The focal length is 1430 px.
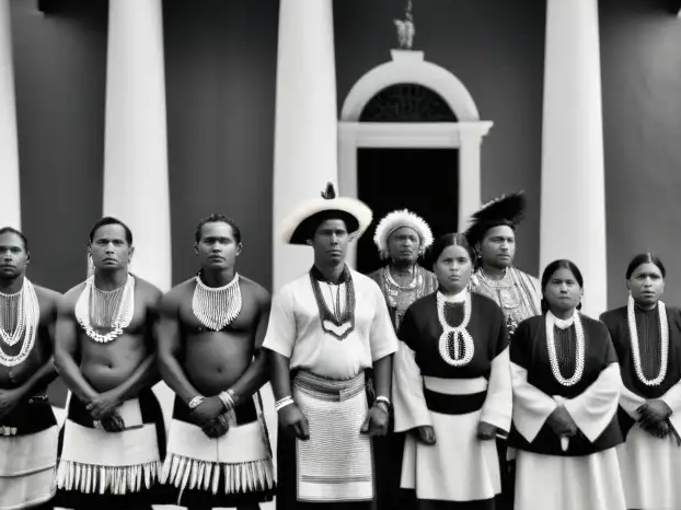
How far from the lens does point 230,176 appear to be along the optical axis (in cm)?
1741

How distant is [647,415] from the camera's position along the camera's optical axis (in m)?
7.67

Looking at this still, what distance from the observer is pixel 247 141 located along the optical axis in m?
17.4

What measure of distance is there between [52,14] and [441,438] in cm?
1138

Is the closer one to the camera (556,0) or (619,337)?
(619,337)

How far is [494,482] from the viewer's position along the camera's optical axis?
7.51 m

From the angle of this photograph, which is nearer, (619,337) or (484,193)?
(619,337)

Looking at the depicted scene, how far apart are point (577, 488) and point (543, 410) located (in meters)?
0.44

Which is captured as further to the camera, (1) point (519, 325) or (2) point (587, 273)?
(2) point (587, 273)

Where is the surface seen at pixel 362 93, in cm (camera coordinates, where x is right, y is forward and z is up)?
(27, 1726, 195)

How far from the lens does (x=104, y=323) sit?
25.1ft

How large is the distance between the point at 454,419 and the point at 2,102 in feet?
32.0

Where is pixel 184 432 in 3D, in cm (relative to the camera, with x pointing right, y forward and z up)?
(-81, 748, -92)

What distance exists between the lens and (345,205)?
7539 millimetres

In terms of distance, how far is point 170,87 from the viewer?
17.3m

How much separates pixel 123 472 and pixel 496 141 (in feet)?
34.9

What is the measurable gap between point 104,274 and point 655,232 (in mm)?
10788

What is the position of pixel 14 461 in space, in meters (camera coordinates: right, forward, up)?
(-1.75, 7.75, -1.11)

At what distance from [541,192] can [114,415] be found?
10.1 meters

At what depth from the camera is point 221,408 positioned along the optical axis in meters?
7.39

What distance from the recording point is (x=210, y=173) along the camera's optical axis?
17408 mm
